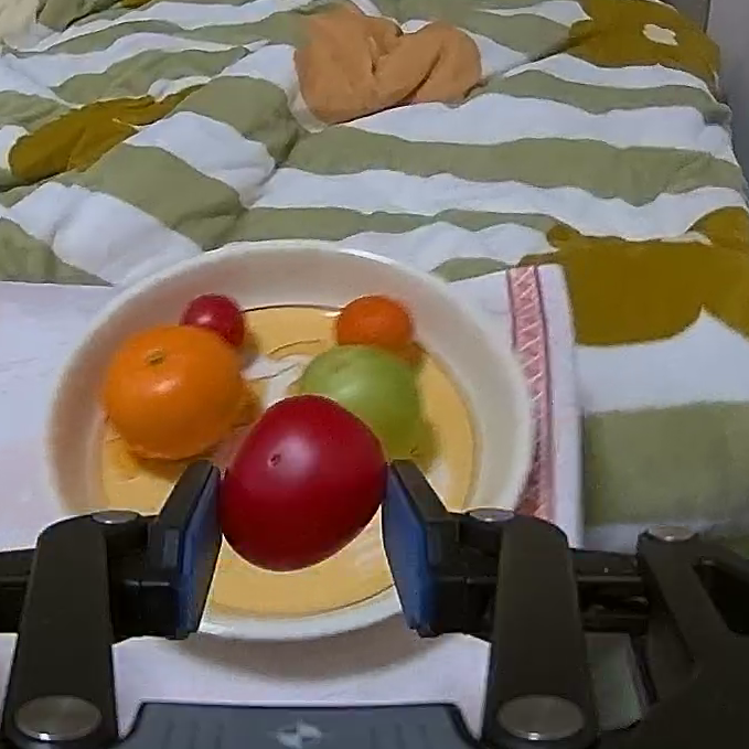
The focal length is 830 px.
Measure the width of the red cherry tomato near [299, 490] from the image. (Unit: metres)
approximately 0.025m
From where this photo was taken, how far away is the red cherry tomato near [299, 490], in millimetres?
approximately 131mm
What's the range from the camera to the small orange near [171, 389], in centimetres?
approximately 31.8cm
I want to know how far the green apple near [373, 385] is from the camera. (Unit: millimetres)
approximately 310mm
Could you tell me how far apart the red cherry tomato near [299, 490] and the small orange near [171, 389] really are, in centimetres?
approximately 19.4cm
